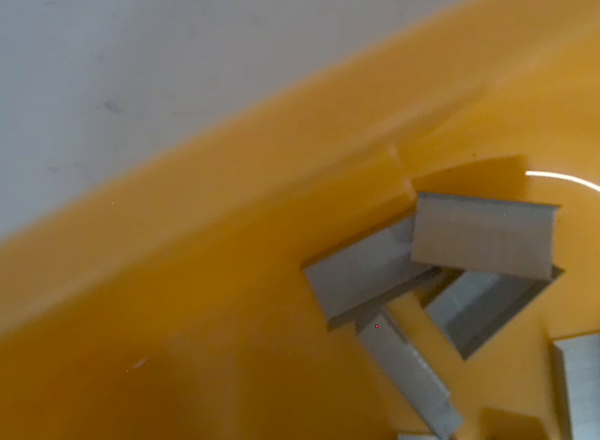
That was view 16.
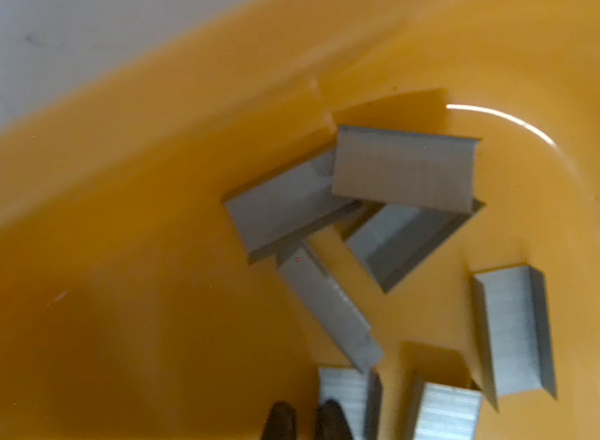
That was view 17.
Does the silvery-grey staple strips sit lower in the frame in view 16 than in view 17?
Yes.
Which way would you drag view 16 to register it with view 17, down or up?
Up.
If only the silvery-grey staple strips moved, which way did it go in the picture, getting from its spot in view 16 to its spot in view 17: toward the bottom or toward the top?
Toward the top.
